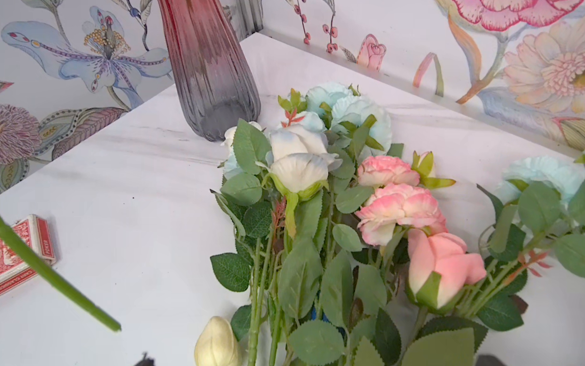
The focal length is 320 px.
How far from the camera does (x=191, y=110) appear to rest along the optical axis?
41.4 cm

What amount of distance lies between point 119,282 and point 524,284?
0.39 metres

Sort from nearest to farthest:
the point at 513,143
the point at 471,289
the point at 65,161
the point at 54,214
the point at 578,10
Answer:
1. the point at 471,289
2. the point at 578,10
3. the point at 513,143
4. the point at 54,214
5. the point at 65,161

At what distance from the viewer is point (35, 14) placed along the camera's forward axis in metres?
0.45

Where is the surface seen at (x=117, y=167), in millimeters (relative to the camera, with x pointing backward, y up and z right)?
(-439, 17, -230)

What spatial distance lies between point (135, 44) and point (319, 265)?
47.5cm

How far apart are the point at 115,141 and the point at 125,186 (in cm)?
9.2

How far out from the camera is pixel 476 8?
1.220ft

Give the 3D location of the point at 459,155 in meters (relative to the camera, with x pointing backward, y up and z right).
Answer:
(-0.372, 0.030, 0.202)

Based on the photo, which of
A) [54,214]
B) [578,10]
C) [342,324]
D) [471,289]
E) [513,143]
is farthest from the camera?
[54,214]

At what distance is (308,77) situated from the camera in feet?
1.70

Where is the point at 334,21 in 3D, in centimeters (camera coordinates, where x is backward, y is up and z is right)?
(-53.1, 24.5, 7.0)

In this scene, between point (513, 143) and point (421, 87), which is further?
point (421, 87)

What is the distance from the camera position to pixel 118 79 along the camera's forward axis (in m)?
0.55

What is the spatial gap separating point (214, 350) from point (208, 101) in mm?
258

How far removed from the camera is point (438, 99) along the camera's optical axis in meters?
0.47

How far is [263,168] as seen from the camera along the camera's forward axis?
0.31 meters

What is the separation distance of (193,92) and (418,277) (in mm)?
309

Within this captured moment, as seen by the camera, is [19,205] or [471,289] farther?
[19,205]

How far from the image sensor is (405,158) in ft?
1.25

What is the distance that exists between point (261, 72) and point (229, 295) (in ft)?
1.18

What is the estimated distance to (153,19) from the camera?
0.54 metres

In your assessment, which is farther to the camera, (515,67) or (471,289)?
(515,67)
